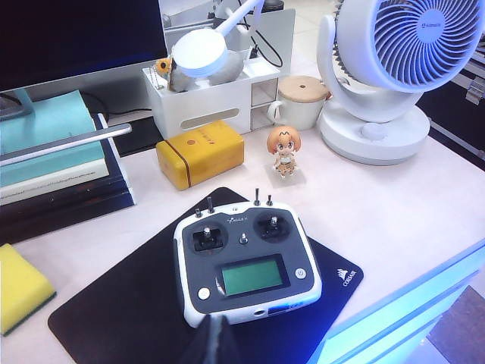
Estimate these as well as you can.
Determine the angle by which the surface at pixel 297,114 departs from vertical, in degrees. around 5 degrees
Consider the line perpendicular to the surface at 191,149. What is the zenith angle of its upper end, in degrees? around 2 degrees
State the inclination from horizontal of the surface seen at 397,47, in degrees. around 75 degrees
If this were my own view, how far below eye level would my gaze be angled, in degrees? around 43 degrees
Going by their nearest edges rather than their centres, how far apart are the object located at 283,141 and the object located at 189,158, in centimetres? around 4.5 cm
